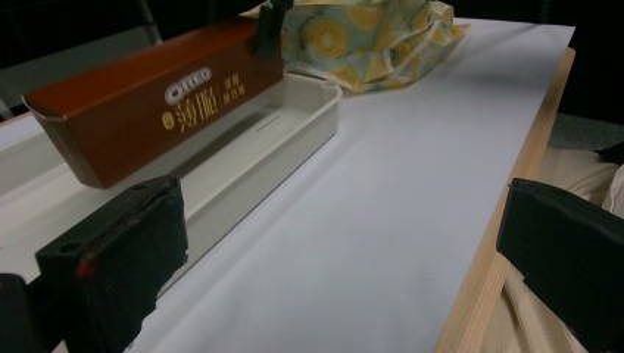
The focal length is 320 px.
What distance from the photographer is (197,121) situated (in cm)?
24.5

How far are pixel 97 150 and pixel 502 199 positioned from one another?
0.879ft

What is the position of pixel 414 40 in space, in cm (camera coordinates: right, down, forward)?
(13.2, -17.7, 41.2)

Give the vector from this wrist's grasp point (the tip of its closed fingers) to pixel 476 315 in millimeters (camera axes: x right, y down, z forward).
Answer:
(77, 66, 54)

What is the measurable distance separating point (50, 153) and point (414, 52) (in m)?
0.406

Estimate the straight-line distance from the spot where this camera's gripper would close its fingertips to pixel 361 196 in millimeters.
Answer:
129

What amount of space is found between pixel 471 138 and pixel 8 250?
0.372 metres

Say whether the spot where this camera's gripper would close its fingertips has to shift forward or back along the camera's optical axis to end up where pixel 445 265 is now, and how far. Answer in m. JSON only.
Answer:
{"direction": "forward", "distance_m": 0.077}

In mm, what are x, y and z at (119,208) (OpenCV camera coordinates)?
(-41, 7, 68)

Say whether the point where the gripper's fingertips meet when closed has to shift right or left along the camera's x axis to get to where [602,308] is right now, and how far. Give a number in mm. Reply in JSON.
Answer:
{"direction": "right", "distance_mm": 47}

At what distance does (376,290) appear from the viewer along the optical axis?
0.597 feet

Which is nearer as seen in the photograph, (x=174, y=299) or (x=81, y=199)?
(x=174, y=299)

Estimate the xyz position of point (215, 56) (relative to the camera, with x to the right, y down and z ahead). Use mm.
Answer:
(-73, -90, 239)

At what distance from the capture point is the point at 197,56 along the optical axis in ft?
0.747

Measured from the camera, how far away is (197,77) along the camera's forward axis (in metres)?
0.232

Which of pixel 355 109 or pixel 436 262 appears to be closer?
pixel 436 262

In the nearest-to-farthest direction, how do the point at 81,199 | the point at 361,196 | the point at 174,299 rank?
the point at 174,299
the point at 361,196
the point at 81,199

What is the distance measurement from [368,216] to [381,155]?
7.2cm

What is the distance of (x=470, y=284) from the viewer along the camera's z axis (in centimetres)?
18.0

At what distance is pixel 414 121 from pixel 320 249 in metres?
0.173

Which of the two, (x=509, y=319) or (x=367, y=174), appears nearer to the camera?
(x=509, y=319)

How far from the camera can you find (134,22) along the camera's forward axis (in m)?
1.708

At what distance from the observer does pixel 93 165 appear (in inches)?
7.51

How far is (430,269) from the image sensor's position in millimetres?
189

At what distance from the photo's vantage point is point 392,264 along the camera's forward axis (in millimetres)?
194

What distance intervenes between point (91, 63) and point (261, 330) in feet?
6.414

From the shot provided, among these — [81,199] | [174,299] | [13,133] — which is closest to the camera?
[174,299]
